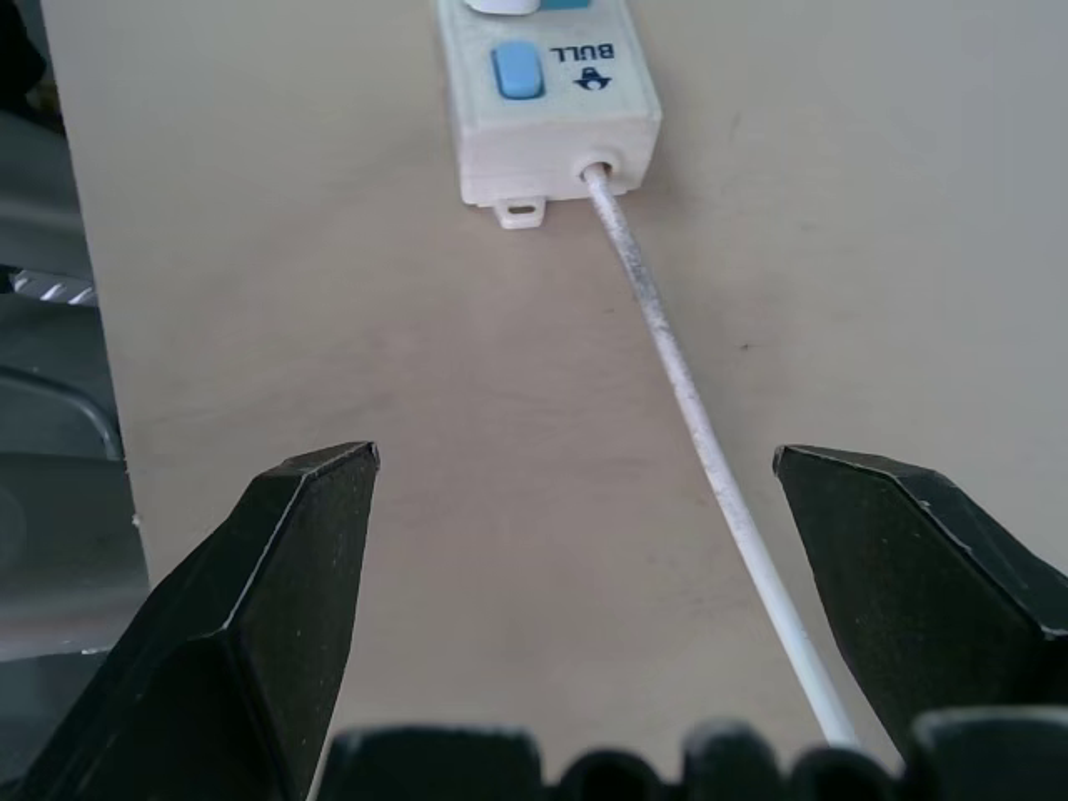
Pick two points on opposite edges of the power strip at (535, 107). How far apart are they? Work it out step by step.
True size: about 5.7 cm
Opposite edges: (451, 118), (654, 92)
Size in the image = sqrt((654 - 451)^2 + (118 - 92)^2) = 205 px
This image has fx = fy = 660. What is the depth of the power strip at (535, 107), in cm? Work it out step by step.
Depth = focal length * true size / size in the image = 660 * 5.7 / 205 = 18.4 cm
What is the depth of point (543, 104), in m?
0.18
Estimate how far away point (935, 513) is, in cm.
6.9
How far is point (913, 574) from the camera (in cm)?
7.2
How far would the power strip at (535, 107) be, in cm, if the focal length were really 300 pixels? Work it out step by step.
Depth = focal length * true size / size in the image = 300 * 5.7 / 205 = 8.3 cm
